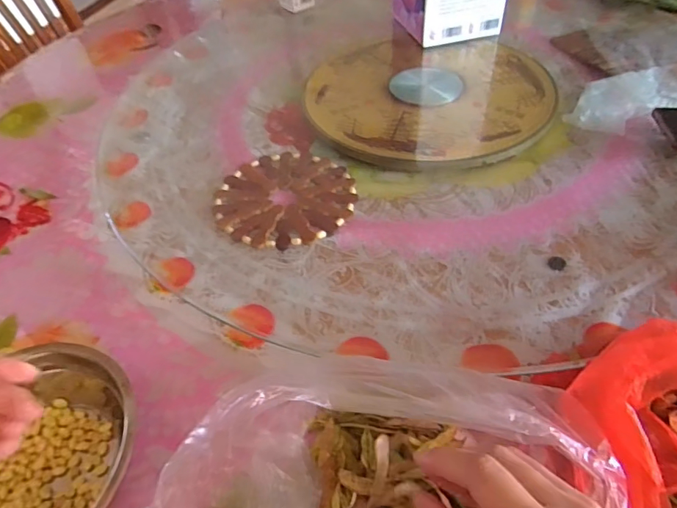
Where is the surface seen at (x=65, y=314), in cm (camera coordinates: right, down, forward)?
(-26.3, 5.8, 45.1)

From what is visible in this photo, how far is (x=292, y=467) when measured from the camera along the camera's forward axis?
0.322 metres

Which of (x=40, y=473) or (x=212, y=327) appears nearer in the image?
(x=40, y=473)

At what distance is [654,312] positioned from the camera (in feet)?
1.324

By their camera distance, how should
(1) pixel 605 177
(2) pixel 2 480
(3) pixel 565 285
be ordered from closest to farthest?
1. (2) pixel 2 480
2. (3) pixel 565 285
3. (1) pixel 605 177

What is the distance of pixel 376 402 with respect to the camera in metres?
0.286

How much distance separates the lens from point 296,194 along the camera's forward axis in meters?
0.526

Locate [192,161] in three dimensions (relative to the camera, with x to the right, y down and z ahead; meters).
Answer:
(-0.184, -0.117, 0.588)

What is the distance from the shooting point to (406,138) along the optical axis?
1.827 ft

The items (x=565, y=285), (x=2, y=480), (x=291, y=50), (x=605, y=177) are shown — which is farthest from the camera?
(x=291, y=50)

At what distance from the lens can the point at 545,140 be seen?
0.543 metres

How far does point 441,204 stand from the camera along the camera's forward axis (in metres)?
0.496

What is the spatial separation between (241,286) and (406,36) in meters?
0.509

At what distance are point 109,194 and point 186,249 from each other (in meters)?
0.144

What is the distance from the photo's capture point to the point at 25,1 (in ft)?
3.813

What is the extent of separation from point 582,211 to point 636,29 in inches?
18.59

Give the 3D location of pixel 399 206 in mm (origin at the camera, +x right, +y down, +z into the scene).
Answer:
(66, -51, 506)

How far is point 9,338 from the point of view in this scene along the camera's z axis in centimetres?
43.9

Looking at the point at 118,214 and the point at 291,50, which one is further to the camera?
the point at 291,50

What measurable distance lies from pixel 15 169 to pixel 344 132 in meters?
0.434

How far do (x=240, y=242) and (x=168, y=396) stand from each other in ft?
0.540

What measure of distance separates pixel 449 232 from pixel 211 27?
62.7 centimetres

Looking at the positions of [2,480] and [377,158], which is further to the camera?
[377,158]
